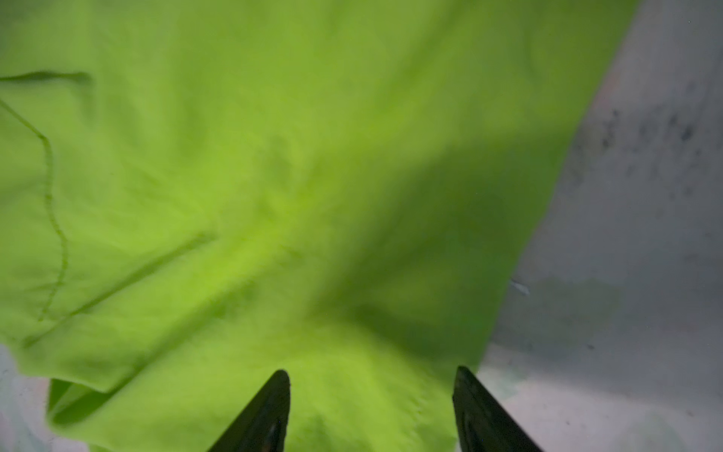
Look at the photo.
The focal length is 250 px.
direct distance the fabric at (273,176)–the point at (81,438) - 5.7 in.
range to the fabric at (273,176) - 4.3 in.
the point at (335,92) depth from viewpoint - 3.9 in.
